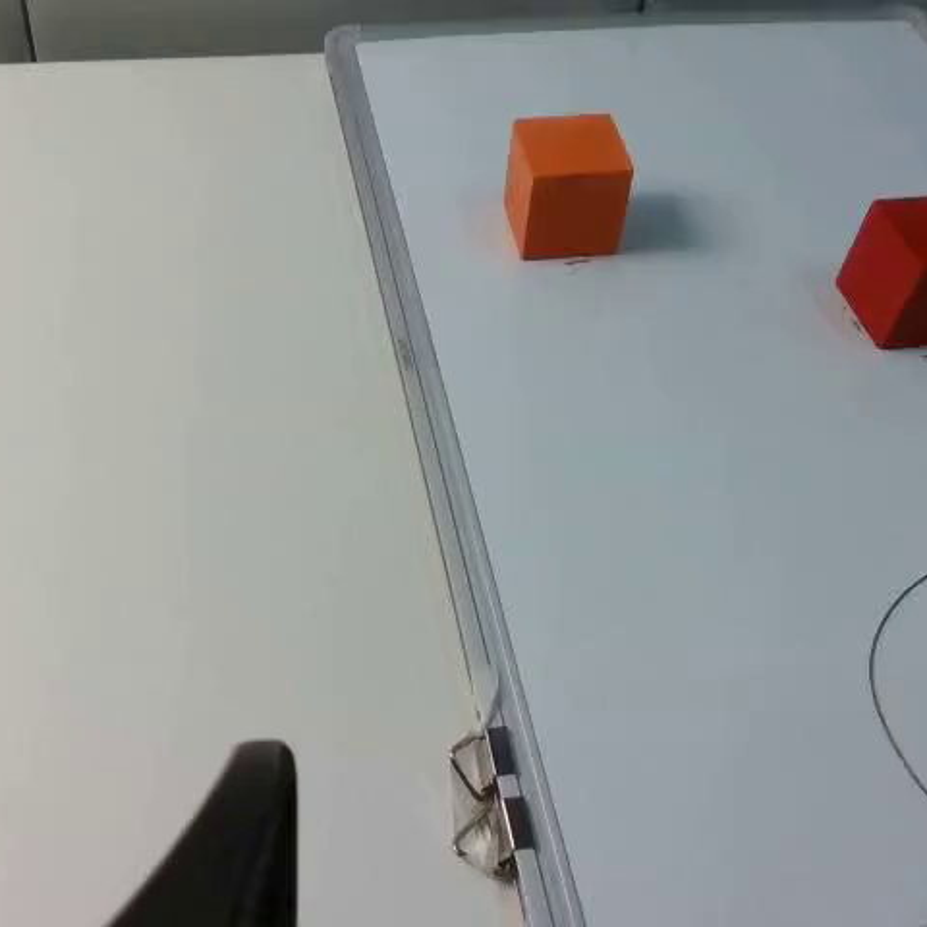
[request] Is the width of the resting cube near (568, 168) above 27 millimetres?
A: Yes
B: No
[reply] A
